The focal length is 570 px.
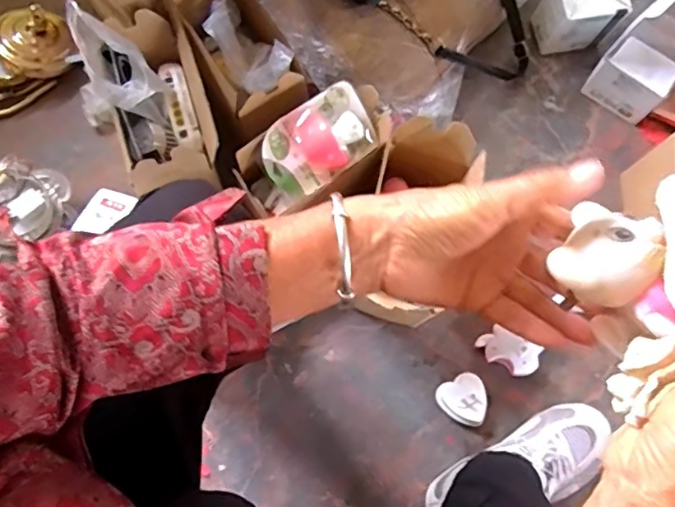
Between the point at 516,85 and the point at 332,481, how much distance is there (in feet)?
2.198

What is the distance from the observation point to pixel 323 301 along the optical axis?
316 mm

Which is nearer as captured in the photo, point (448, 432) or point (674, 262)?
point (674, 262)

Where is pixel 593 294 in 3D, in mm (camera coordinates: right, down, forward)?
(127, 20, 291)

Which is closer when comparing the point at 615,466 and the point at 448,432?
the point at 615,466

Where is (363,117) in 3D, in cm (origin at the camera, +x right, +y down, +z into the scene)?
(3.3, -17.4, 72.7)

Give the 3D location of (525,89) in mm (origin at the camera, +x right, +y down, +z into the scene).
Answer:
(301, -264, 932)

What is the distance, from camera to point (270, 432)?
0.757 m

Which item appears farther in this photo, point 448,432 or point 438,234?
point 448,432

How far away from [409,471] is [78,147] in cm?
68.5

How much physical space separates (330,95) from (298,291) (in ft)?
1.494

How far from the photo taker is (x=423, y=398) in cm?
77.6

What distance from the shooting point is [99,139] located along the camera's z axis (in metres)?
0.871

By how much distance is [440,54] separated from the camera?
86.1cm

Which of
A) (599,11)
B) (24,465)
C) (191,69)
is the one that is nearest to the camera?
(24,465)

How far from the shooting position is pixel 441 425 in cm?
76.7

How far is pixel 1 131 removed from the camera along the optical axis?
2.834 feet

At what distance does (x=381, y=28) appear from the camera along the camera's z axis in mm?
814

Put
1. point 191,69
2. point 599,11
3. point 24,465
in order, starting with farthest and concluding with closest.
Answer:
point 599,11, point 191,69, point 24,465

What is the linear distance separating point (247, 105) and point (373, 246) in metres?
0.458

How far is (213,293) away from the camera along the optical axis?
29.8 centimetres

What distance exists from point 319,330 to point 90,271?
521 millimetres

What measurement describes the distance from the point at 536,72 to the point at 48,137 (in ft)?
2.578
